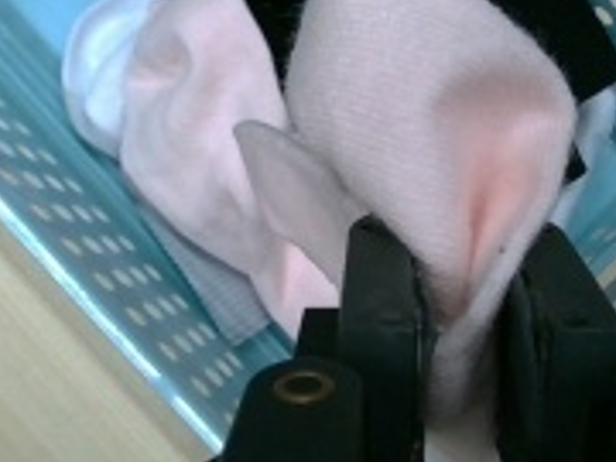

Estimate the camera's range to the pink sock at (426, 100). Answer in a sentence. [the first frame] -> The distance from the camera to the pink sock at (426, 100) is 9.2 centimetres.
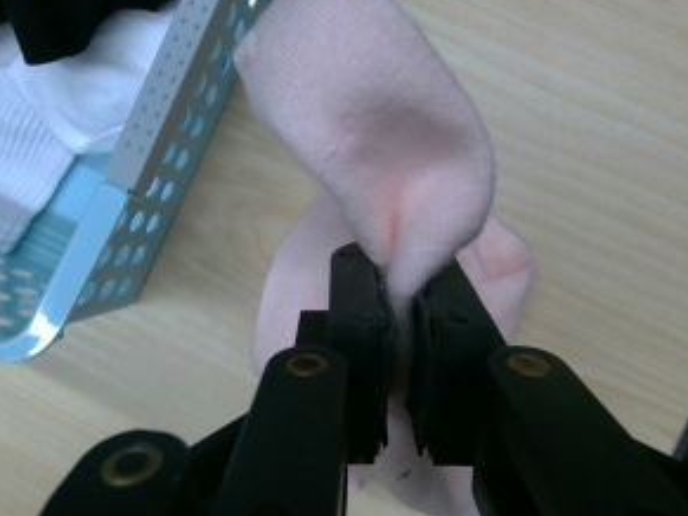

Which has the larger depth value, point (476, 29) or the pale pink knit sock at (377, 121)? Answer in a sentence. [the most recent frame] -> Looking at point (476, 29) and the pale pink knit sock at (377, 121), the one further back is point (476, 29).
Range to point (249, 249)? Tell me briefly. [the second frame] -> The camera is separated from point (249, 249) by 23.7 centimetres.
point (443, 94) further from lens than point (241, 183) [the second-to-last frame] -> no
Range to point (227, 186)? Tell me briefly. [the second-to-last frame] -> Along the camera's viewing axis, point (227, 186) is 26.4 centimetres out.
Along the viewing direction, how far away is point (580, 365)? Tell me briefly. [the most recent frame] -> The z-distance from the camera to point (580, 365) is 22.9 centimetres.
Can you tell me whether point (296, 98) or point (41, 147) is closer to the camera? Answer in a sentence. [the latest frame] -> Out of point (296, 98) and point (41, 147), closest to the camera is point (296, 98).
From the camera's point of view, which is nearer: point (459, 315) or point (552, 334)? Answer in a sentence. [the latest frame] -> Of point (459, 315) and point (552, 334), the shallower in depth is point (459, 315).
